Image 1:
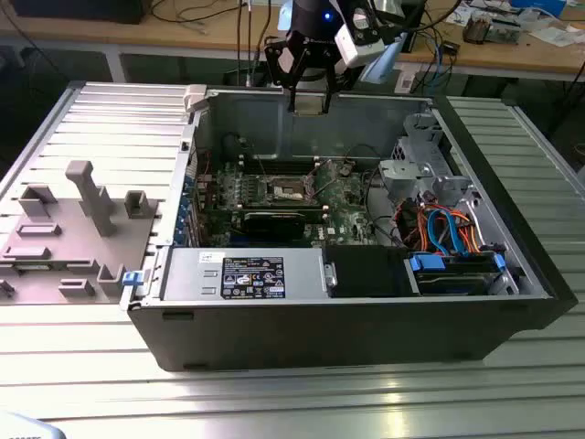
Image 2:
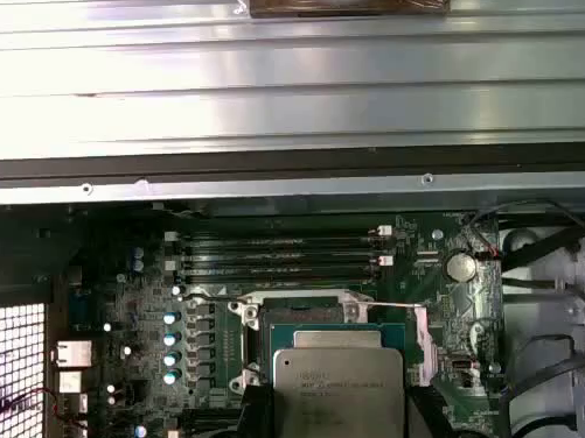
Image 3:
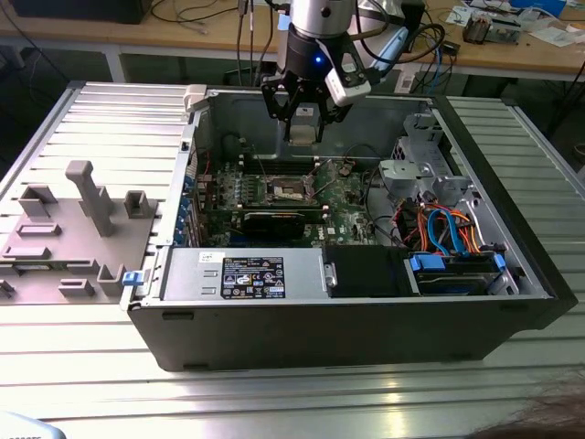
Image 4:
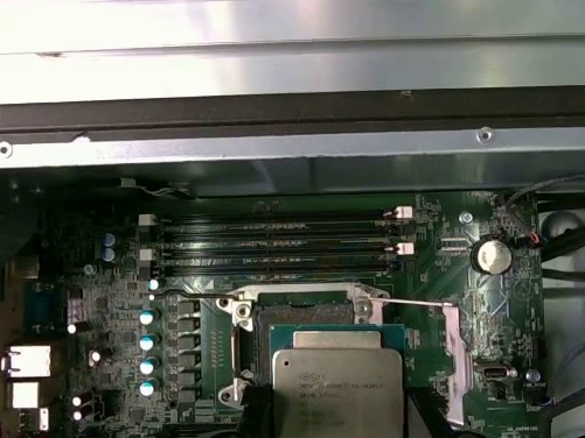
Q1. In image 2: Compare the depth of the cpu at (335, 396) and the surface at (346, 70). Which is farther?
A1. The surface at (346, 70) is the farther one.

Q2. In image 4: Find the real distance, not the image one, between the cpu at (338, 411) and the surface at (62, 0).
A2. I'd say 12.8 inches.

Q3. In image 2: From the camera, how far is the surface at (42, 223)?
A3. About 10.1 inches from the camera.

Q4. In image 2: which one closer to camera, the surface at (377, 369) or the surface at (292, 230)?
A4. The surface at (377, 369) is nearer.

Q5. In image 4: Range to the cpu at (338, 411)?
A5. It's about 5.8 inches away.

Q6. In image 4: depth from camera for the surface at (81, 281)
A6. It's about 11.3 inches away.

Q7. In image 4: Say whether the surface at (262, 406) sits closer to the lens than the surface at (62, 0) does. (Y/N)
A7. Y

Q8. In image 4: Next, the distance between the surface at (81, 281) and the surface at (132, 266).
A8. The distance is about 1.3 inches.

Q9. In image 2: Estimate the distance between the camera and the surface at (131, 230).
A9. I'd estimate 13.5 inches.

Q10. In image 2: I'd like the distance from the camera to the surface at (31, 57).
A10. That's 15.1 inches.

